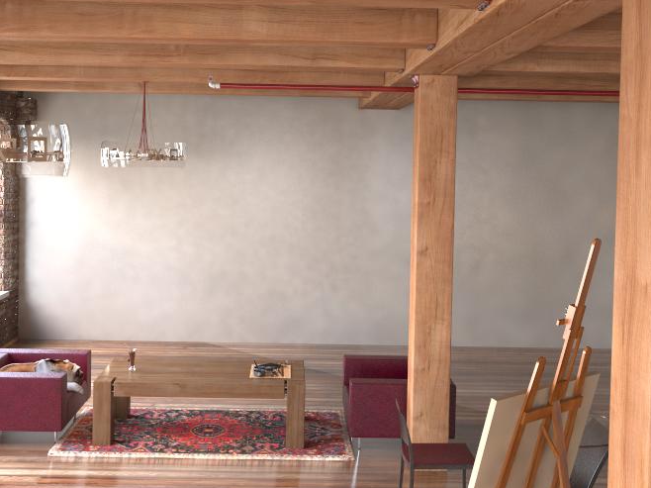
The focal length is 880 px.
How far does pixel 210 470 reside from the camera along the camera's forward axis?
6.86 meters

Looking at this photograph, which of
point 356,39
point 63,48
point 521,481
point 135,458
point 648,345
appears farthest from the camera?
point 135,458

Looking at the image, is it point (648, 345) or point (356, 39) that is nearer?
point (648, 345)

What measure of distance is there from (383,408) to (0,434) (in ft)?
10.8

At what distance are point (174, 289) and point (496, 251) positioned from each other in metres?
4.24

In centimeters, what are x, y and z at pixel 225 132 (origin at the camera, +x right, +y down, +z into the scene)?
(-130, -145, 1129)

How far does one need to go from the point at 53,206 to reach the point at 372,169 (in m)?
4.17

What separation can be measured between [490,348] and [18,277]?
621 cm

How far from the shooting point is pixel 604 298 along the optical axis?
11.7 m

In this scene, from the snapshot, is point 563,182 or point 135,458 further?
point 563,182

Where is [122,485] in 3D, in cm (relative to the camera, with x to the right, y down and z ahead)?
(-149, 176, 650)

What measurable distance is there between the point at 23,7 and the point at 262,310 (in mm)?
6899

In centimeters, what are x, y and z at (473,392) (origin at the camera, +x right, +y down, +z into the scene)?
(155, 155, 939)

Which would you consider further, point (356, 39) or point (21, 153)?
point (356, 39)

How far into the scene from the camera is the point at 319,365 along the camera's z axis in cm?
1039

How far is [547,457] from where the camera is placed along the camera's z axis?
361 cm

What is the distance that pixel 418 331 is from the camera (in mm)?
6868

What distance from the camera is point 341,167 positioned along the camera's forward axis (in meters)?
11.4

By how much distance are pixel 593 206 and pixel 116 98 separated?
251 inches

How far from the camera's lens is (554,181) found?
37.8 feet

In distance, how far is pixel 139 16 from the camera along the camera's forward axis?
5.12 metres

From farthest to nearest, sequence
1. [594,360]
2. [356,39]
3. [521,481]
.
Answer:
[594,360] > [356,39] > [521,481]

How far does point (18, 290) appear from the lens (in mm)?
11370
